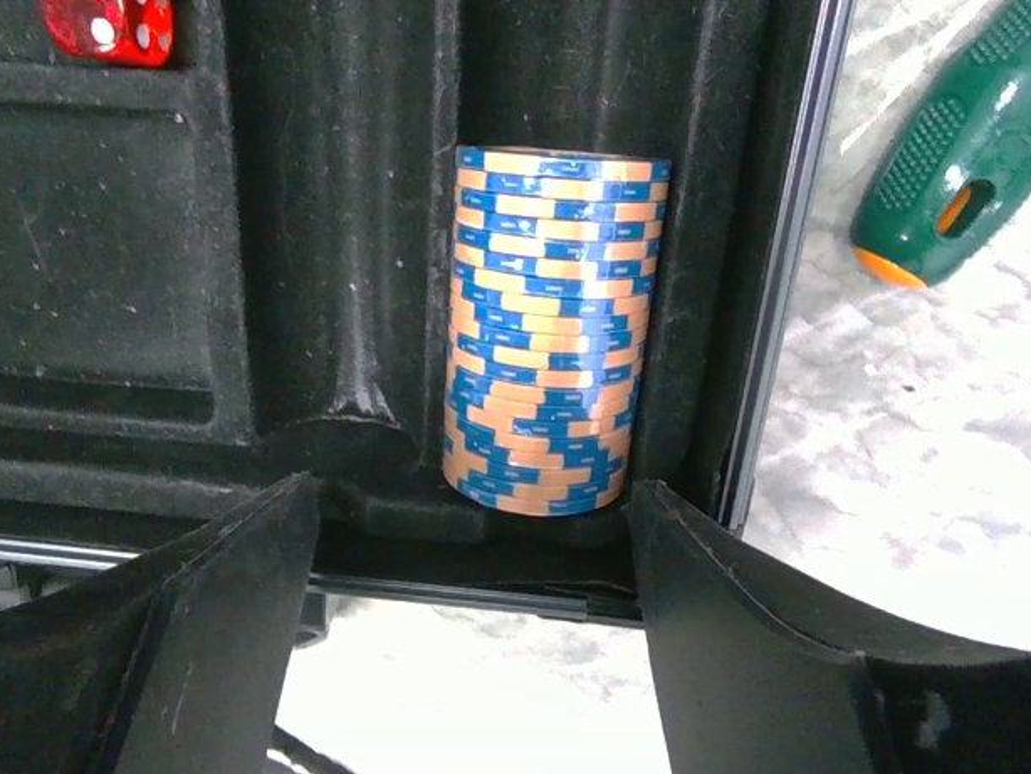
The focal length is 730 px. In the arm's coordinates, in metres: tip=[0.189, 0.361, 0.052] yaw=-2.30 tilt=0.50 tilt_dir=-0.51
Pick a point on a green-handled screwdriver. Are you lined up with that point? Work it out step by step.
Green-handled screwdriver: pixel (989, 136)
Spot straight below the gripper: (470, 490)
Offset right in the image ≈ 0.092 m
Offset up in the image ≈ 0.068 m
Image right, in the arm's axes = (cos(yaw), sin(yaw)) = (cos(-2.30), sin(-2.30)) = (-0.666, -0.746)
Image up, in the arm's axes = (-sin(yaw), cos(yaw)) = (0.746, -0.666)
Move = offset right × image right + offset up × image up = 0.092 × (-0.666, -0.746) + 0.068 × (0.746, -0.666) = (-0.011, -0.114) m
Target = tip + move = (0.189, 0.361) + (-0.011, -0.114) = (0.178, 0.247) m
Length of the move = √((-0.011)² + (-0.114)²) = 0.115 m
Lined up (within 0.02 m)? 0.115 ≥ 0.02, so no
